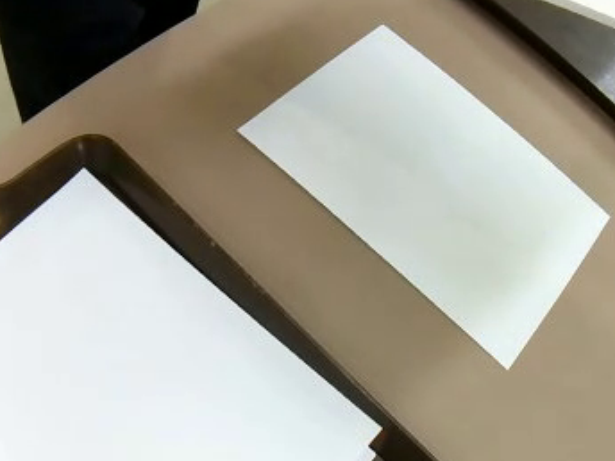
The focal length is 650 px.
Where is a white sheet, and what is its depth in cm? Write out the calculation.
Position in the image: (392, 145)
Endpoints: (313, 74), (559, 292)
Span in pixels = √((559 - 313)² + (292 - 74)²) = 329 px
Physical span ≈ 29.4 cm
Distance = focal length · physical span / span in pixels = 650 · 29.4 / 329 = 58.1 cm
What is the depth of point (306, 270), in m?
0.491
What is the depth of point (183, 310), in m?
0.451
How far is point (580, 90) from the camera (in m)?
0.647
